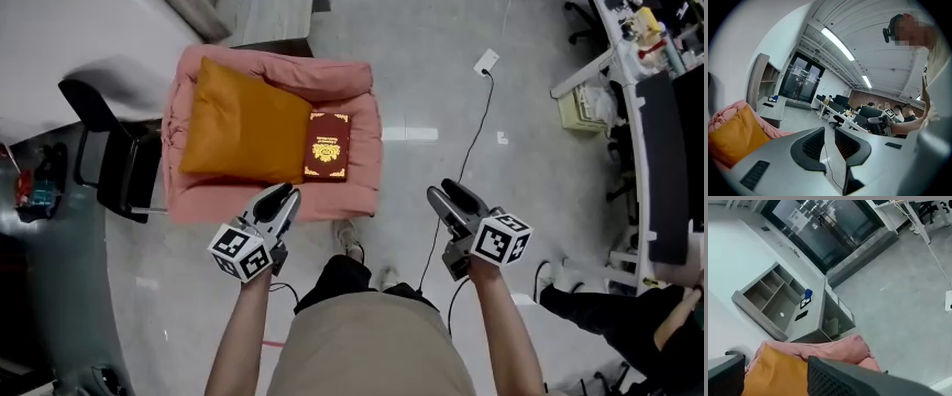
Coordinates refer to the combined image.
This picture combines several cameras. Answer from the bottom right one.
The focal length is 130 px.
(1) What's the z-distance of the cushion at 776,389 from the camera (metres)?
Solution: ~0.54 metres
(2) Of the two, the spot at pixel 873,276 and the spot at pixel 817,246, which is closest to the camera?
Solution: the spot at pixel 873,276
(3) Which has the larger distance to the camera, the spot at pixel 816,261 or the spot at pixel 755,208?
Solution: the spot at pixel 816,261
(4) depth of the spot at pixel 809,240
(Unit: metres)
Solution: ~3.05 metres
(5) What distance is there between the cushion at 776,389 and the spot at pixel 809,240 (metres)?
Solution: ~3.19 metres
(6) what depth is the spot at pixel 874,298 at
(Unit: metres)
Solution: ~1.93 metres
